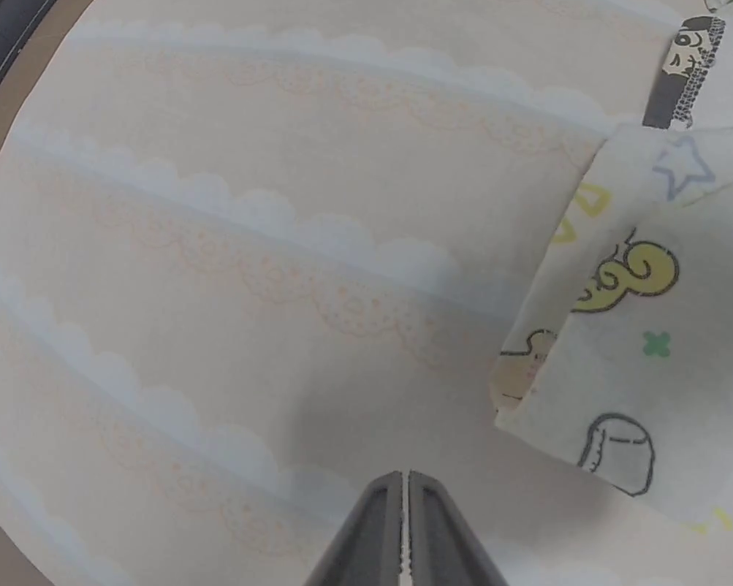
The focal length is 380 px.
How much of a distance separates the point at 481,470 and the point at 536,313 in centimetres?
5.1

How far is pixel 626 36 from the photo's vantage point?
0.118 meters

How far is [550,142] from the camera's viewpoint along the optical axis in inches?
4.63

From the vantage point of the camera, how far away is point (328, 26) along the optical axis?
0.479ft

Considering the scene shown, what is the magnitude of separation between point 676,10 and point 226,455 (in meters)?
0.270

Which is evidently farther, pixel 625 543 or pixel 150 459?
pixel 150 459

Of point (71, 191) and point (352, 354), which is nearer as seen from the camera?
point (352, 354)

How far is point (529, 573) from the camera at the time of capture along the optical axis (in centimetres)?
9.6

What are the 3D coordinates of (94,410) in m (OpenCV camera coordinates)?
(-0.113, 0.048, 0.135)

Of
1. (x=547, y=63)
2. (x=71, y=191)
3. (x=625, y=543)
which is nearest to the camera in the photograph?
(x=625, y=543)

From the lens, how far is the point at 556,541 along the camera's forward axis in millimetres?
96

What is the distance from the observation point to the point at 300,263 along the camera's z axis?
12.8 cm

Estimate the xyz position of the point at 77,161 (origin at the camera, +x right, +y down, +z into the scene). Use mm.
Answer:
(-151, -67, 164)

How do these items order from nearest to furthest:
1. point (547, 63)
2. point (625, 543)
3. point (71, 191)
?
point (625, 543), point (547, 63), point (71, 191)

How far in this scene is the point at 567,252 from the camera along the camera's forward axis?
107 mm

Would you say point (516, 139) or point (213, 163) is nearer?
point (516, 139)

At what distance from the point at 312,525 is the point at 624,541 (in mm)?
101

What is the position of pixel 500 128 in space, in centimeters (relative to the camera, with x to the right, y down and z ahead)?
(4.7, -5.9, 12.2)

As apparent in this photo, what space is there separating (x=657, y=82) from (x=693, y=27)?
0.044 m

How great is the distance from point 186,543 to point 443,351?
118 millimetres

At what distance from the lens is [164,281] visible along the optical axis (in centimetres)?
13.8

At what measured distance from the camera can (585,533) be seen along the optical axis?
0.094 m

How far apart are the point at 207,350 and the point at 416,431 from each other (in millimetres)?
77
